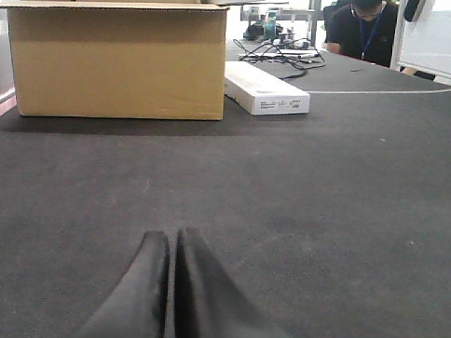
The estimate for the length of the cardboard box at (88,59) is 43.5 centimetres.
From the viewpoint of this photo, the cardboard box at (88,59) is 95.3 centimetres away.
